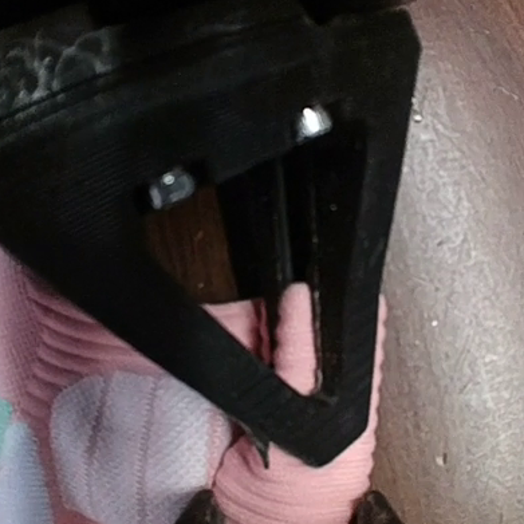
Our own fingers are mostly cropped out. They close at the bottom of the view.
Q: What vertical jog, in the gripper frame, puts the fingertips in line with the pink sock at pixel (x=288, y=509)? No need to be exact.
A: Up: 0.01 m.
